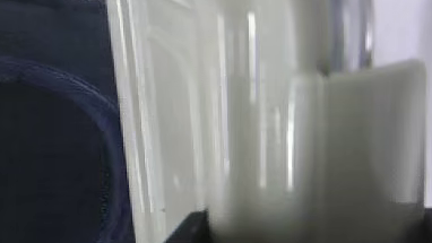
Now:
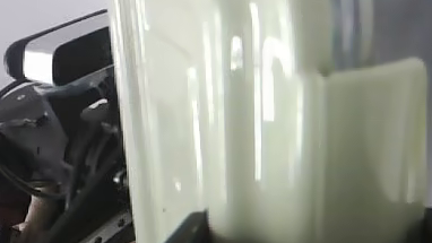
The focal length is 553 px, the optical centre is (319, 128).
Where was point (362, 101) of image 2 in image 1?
moved
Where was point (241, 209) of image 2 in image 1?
moved
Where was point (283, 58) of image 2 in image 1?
moved
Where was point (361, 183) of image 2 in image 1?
moved
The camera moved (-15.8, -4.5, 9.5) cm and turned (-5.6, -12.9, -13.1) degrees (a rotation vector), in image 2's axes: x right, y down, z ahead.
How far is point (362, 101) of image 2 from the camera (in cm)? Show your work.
Match in image 1: it moved, so can't triangulate
Depth ≈ 8.6 cm
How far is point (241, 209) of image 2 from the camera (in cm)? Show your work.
Match in image 1: it moved, so can't triangulate
Depth ≈ 10.1 cm
